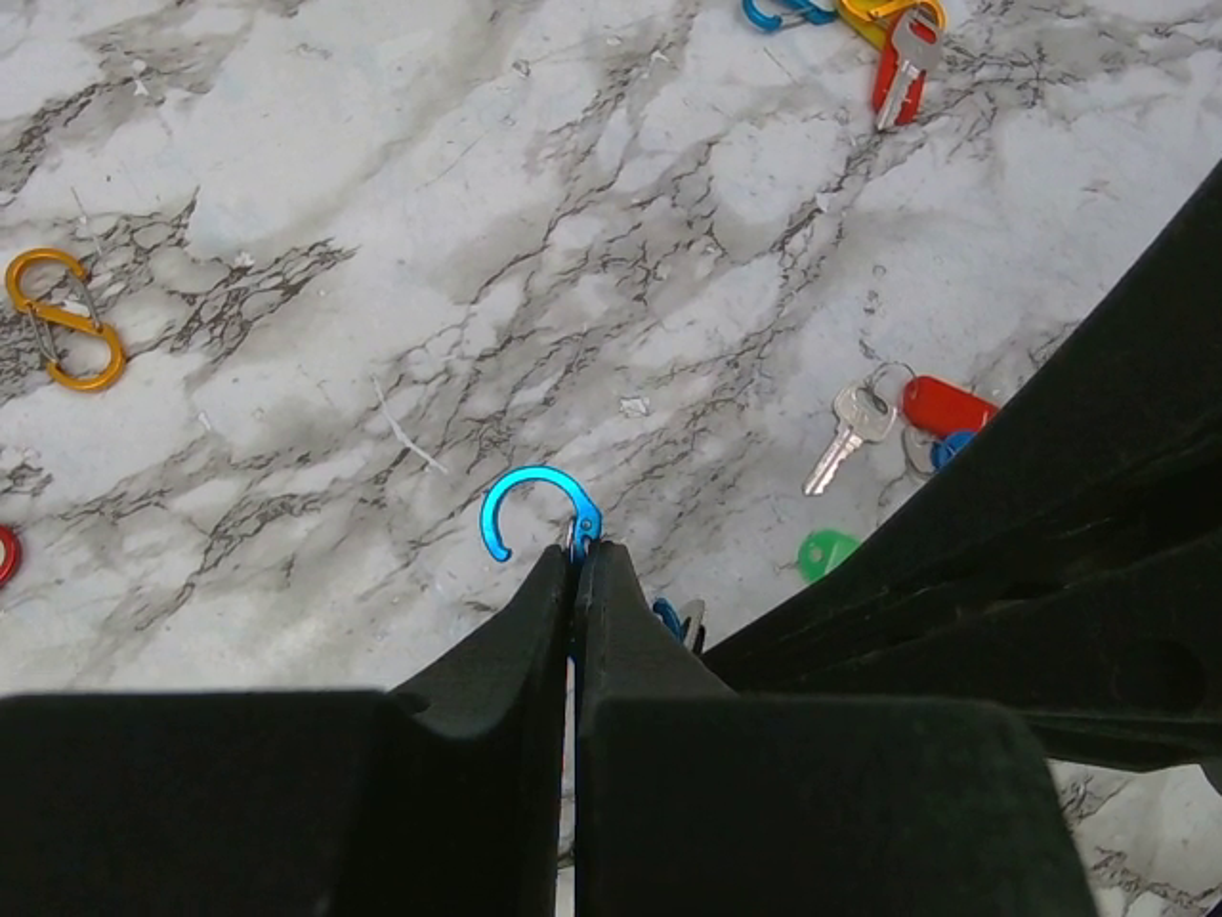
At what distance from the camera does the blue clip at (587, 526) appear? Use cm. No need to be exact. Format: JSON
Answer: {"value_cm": 15}
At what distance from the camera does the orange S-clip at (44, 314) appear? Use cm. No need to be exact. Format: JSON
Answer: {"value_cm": 24}
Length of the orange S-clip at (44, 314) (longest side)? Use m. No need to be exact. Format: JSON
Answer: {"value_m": 0.05}
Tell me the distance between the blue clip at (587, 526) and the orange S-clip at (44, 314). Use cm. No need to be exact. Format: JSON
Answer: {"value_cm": 21}
